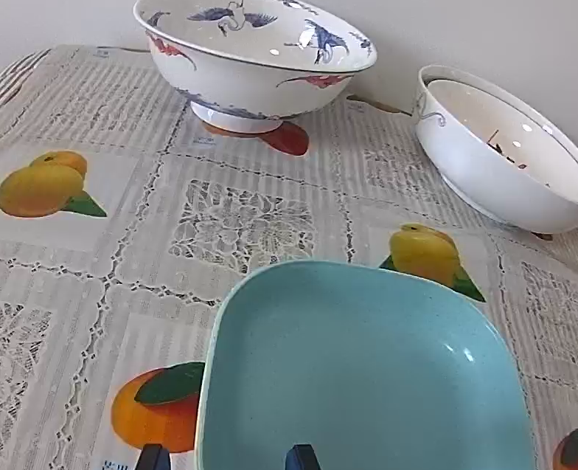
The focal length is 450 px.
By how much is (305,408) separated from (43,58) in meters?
0.402

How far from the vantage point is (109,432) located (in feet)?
0.540

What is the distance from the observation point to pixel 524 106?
0.429 metres

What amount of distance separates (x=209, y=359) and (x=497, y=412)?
0.136m

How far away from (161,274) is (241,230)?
2.29 inches

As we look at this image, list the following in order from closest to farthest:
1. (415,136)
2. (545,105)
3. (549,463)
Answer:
(549,463) → (415,136) → (545,105)

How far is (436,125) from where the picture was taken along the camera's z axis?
0.330 metres

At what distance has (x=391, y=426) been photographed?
0.193 metres

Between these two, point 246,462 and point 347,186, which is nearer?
point 246,462

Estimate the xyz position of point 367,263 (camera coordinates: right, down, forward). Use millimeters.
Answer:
(46, 16, 265)

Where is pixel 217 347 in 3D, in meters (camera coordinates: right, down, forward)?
(-0.027, 0.043, 0.167)

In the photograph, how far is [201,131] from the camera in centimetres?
33.4

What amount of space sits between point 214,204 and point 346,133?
16.5 centimetres

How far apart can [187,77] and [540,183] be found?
0.248 meters

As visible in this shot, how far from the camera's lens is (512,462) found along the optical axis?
0.536 ft

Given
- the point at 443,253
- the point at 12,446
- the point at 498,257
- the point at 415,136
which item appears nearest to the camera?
the point at 12,446

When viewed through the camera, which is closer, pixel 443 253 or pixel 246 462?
pixel 246 462

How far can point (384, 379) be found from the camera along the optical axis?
0.208 m

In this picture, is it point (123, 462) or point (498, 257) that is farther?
point (498, 257)

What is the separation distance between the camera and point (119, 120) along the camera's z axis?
0.321 metres

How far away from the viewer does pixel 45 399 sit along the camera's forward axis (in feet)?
0.542

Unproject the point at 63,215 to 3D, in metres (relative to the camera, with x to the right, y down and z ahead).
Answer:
(-0.129, -0.017, 0.241)

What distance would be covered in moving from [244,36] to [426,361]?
32.0 cm
